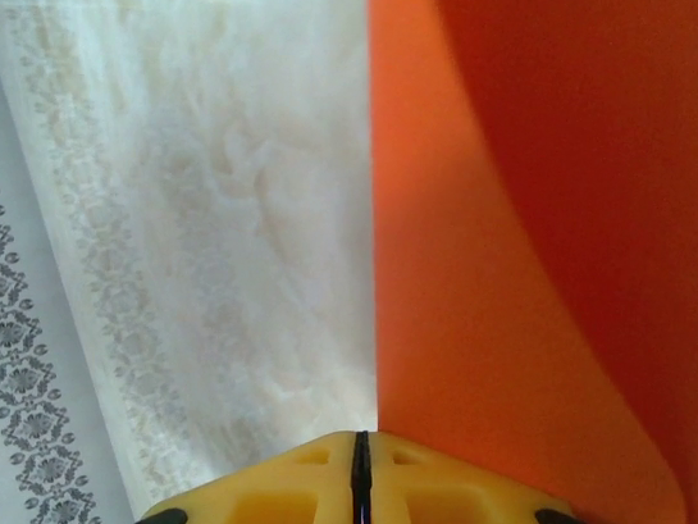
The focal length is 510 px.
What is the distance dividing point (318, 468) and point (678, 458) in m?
0.047

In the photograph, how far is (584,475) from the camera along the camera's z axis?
0.062m

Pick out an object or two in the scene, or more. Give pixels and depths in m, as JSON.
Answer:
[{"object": "curved sheet", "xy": [552, 247], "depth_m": 0.059}]

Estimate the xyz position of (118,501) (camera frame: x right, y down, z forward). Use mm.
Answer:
(-307, 319, 670)

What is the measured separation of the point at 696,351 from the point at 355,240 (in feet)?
0.191

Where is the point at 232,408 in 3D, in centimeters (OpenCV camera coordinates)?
(-4.3, 5.4, 18.5)

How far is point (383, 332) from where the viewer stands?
0.292 feet

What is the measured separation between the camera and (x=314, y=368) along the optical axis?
4.83 inches

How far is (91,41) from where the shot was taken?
21.6 centimetres

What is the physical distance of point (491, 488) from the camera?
68 millimetres

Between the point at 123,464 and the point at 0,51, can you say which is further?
the point at 123,464

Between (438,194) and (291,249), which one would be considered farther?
(291,249)

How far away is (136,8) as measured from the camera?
160 millimetres

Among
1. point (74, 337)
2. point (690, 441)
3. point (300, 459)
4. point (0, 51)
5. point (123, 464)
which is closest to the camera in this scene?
point (690, 441)

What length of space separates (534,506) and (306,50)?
0.271 feet

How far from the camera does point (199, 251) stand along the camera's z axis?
0.170 m

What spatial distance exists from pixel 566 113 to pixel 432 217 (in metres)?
0.023

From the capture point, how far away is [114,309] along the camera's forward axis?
13.54 inches
